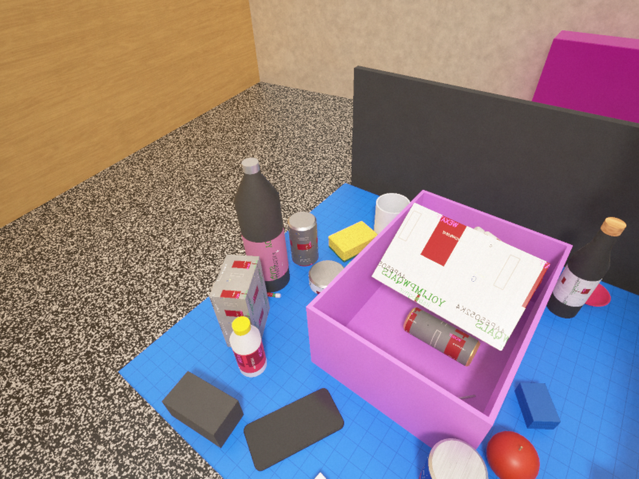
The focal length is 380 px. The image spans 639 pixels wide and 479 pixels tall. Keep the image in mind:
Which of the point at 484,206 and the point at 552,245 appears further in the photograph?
the point at 484,206

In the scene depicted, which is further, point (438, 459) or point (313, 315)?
point (313, 315)

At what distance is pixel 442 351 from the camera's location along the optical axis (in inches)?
27.59

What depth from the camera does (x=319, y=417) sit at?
2.088 feet

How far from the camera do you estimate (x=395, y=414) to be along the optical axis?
2.027ft

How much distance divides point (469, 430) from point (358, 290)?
313mm

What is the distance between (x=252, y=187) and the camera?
68.1 cm

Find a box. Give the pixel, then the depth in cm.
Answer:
(204, 408), 60.5 cm

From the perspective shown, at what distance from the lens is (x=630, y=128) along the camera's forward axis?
0.696 m

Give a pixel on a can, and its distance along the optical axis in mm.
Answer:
(323, 275), 837 mm

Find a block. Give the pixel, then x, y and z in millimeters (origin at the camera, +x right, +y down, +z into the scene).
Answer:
(537, 406), at (354, 272, 614)

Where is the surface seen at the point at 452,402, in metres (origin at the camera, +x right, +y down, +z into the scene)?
(0.173, 0.213, 0.491)

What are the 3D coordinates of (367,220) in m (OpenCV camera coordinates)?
(0.129, -0.051, 1.023)

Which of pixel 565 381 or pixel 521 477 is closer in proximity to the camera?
pixel 521 477

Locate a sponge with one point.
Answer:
(351, 240)

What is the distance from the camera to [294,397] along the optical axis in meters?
0.671

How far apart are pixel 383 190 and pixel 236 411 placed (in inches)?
29.92

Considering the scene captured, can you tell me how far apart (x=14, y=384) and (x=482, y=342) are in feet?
6.633

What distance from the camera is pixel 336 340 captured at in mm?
604

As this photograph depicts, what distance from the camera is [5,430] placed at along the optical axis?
5.141 feet

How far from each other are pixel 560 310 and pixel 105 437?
1695mm
